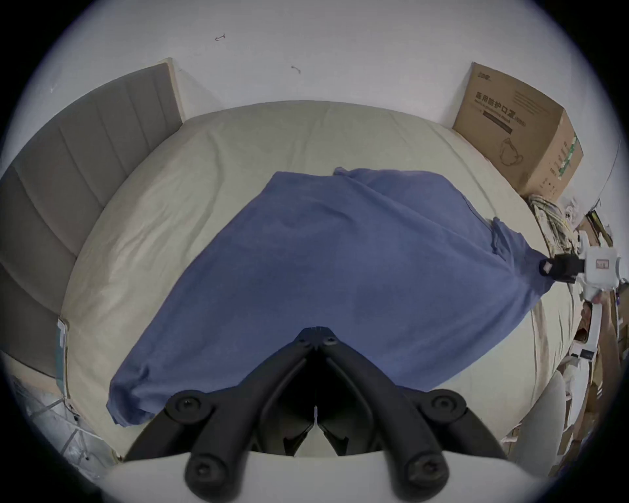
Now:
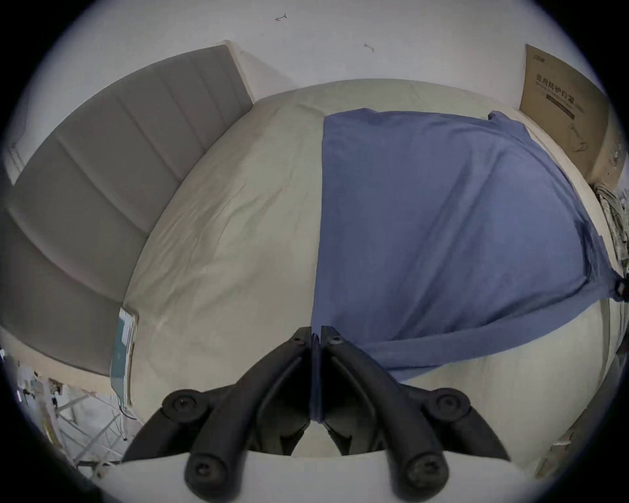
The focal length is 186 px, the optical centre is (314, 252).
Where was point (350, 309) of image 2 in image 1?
[166, 326]
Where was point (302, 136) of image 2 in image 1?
[188, 172]
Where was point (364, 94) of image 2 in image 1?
[270, 120]
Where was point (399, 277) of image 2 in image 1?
[198, 306]
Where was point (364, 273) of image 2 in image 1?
[177, 301]
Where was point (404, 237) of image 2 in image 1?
[210, 274]
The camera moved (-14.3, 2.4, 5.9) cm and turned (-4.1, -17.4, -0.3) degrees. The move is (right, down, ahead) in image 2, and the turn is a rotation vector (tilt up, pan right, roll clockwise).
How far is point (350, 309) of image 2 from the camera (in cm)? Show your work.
Same point in image 1: (166, 326)
Lens distortion: too large to triangulate
Depth by eye ≈ 14.7 cm
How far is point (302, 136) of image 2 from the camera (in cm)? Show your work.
Same point in image 1: (188, 172)
Lens distortion: too large to triangulate
Depth by eye ≈ 31.9 cm
